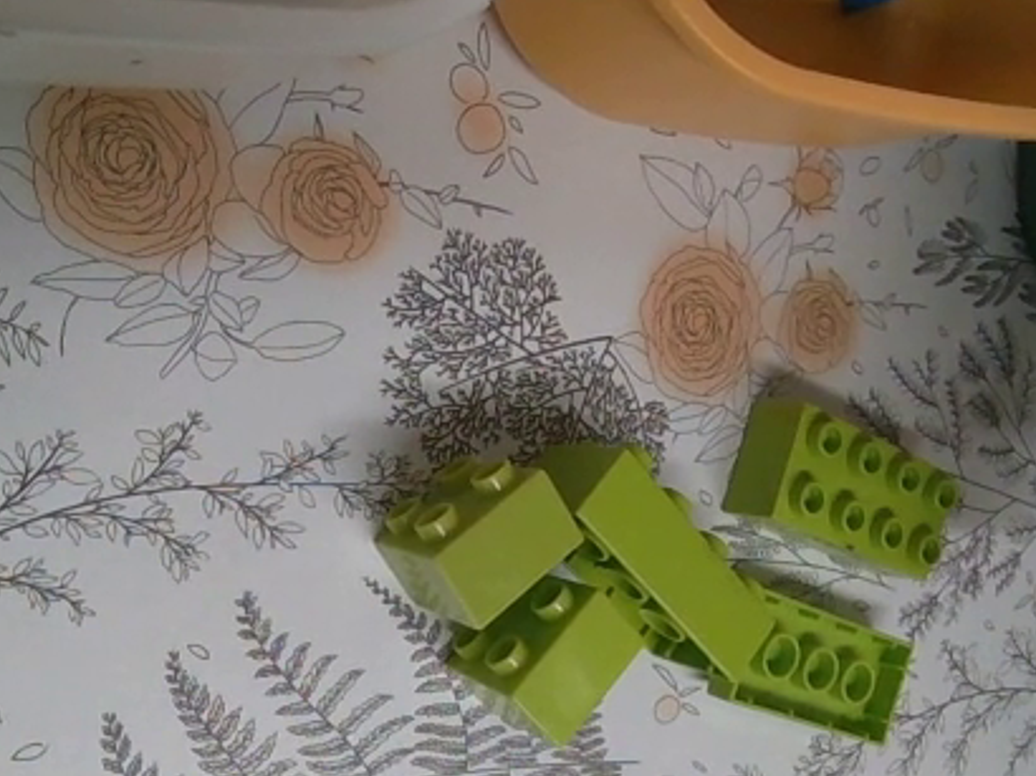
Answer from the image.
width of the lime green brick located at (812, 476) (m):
0.031
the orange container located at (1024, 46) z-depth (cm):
24.0
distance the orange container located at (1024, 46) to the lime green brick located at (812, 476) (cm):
11.6
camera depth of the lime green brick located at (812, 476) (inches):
10.0
